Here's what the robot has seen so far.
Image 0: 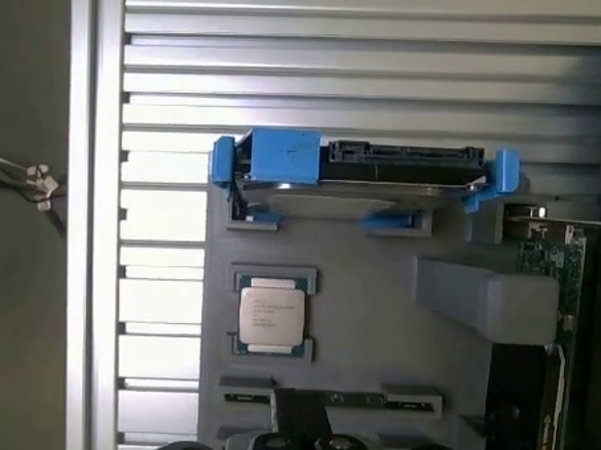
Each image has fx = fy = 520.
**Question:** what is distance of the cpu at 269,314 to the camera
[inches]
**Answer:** 13.3 inches

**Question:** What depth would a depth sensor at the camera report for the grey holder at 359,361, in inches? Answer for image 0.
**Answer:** 13.9 inches

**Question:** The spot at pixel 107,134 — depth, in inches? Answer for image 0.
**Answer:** 14.0 inches

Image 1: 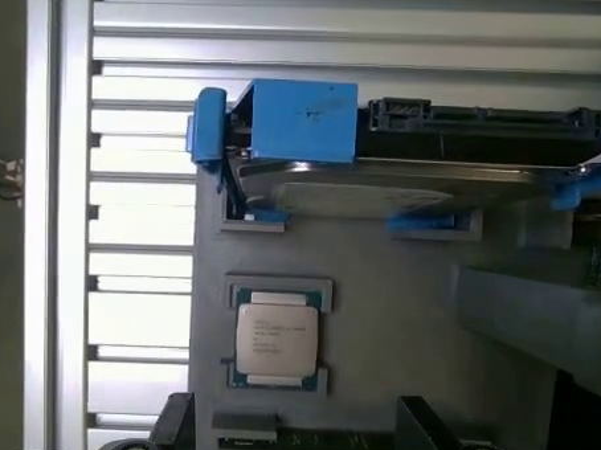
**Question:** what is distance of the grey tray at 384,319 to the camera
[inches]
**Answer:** 11.2 inches

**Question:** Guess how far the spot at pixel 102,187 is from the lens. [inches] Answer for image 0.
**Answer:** 14.0 inches

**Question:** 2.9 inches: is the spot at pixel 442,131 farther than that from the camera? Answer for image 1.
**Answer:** yes

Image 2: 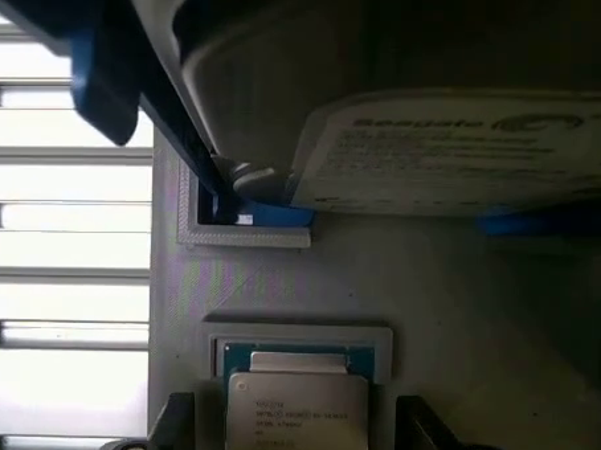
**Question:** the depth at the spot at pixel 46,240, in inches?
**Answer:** 6.6 inches

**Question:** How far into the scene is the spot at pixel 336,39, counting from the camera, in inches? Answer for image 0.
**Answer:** 14.4 inches

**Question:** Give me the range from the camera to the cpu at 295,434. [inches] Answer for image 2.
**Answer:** 5.9 inches

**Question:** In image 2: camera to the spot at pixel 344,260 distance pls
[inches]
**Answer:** 6.5 inches

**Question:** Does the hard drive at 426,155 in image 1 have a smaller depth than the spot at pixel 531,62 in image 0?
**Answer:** yes

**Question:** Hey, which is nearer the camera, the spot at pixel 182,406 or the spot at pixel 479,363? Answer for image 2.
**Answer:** the spot at pixel 182,406

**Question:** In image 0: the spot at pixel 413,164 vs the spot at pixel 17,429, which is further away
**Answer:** the spot at pixel 17,429

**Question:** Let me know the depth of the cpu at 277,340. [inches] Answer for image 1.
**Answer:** 10.6 inches

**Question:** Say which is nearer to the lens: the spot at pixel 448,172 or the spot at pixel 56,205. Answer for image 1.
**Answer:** the spot at pixel 448,172

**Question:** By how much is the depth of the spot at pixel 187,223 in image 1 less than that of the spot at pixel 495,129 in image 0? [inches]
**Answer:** 3.3 inches

